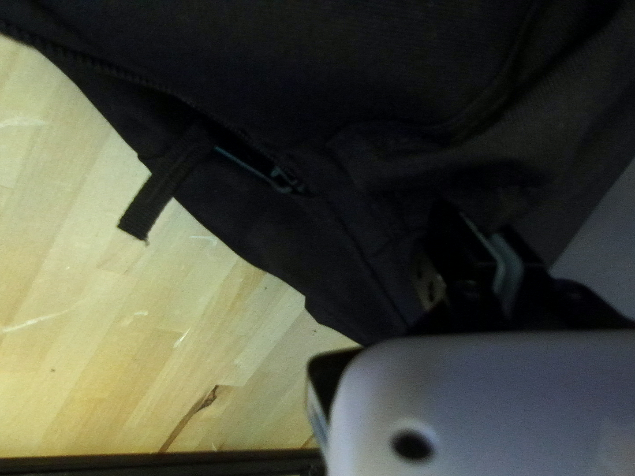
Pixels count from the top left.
how far apart point (55, 310) and point (197, 228)
Measure in inches. No need to be exact.
around 4 inches
Straight-line distance, point (386, 397) to point (20, 353) in inches? No need to be exact.
around 11 inches
Where along the depth axis is point (20, 353), counting from the camera in inches? No need to be exact.
around 11 inches
Which of these is closer to the viewer: point (592, 320) or point (132, 243)?
point (592, 320)
Please report the distance between the lens and point (197, 228). Measure in inches. No need to be exact.
around 11 inches
